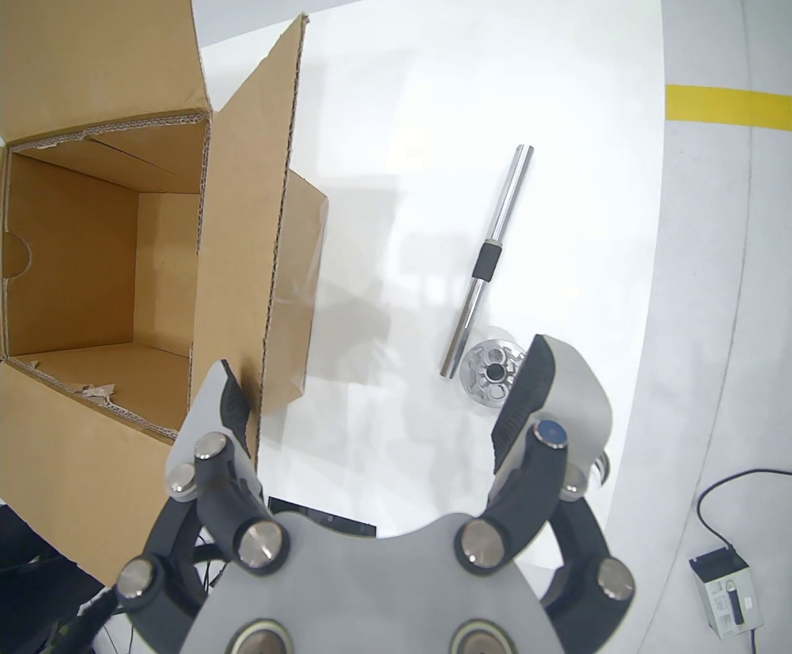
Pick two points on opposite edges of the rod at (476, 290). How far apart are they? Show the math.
True span: about 23.5 cm
Endpoints: (448, 378), (525, 146)
Apparent span = sqrt((525 - 448)^2 + (378 - 146)^2) = 244 px
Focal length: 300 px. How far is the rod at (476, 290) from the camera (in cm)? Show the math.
Distance = focal length * true span / apparent span = 300 * 23.5 / 244 = 28.9 cm
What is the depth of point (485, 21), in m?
0.27
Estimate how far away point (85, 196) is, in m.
0.33
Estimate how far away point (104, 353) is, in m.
0.36
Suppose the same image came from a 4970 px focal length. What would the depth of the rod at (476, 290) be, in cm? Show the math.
Distance = focal length * true span / apparent span = 4970 * 23.5 / 244 = 478.7 cm
